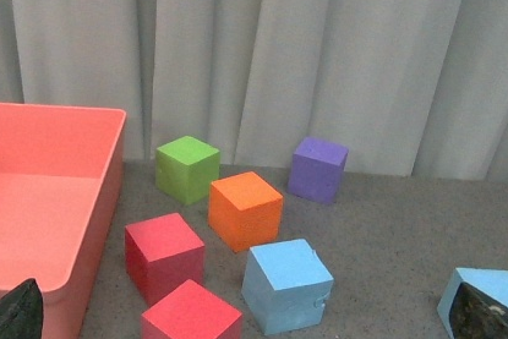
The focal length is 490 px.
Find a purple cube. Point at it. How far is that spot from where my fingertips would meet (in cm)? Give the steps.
Where the fingertips would meet: pixel (246, 297), depth: about 10.2 cm
Purple cube: pixel (318, 159), depth: about 62.9 cm
Forward = object depth - fingertip depth = 62.9 - 10.2 = 52.7 cm
Right of the fingertips: about 14.6 cm
Down from the fingertips: about -8.2 cm
Straight-line distance = sqrt(forward^2 + right^2 + down^2) = sqrt(52.7^2 + 14.6^2 + (-8.2)^2) = 55.3 cm
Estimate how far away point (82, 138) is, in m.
0.646
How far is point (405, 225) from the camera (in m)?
0.628
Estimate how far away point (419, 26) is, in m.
0.605
